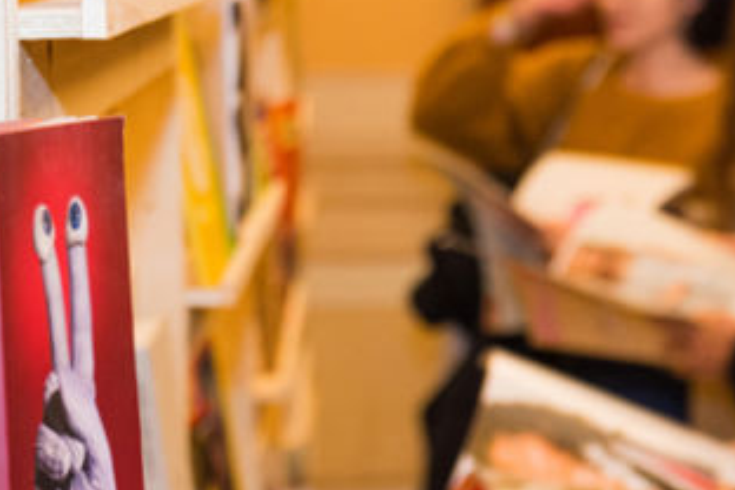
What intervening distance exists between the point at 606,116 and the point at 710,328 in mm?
766

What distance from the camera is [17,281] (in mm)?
783

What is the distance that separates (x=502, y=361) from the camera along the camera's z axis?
183 centimetres

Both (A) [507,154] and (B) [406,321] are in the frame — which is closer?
(A) [507,154]

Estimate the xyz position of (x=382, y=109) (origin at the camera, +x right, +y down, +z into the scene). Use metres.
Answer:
(0.04, -0.35, 4.55)

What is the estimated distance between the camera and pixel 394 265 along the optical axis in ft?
15.0

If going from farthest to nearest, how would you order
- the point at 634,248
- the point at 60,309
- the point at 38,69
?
1. the point at 634,248
2. the point at 38,69
3. the point at 60,309

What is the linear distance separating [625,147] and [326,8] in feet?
5.22

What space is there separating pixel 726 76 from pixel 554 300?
57 cm

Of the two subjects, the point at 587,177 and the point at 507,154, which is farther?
the point at 507,154

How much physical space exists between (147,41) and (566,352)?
5.20 ft

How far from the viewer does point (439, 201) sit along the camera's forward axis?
15.0 feet

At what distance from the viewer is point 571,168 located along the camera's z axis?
291 centimetres

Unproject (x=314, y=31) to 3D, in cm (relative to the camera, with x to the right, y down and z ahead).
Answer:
(-13, -54, 453)

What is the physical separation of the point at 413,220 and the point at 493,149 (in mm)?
1184

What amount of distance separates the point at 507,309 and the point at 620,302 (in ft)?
1.28

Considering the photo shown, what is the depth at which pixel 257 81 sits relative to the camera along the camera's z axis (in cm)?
258

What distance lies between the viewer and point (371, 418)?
4541 millimetres

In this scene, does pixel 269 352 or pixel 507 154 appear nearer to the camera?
pixel 269 352

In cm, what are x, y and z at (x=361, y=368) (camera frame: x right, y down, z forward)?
(-1, 32, 455)

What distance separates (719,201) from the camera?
109 inches

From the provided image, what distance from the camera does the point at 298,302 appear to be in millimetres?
3413

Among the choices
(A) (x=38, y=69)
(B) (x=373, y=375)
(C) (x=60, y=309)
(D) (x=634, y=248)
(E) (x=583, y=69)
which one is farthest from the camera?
(B) (x=373, y=375)
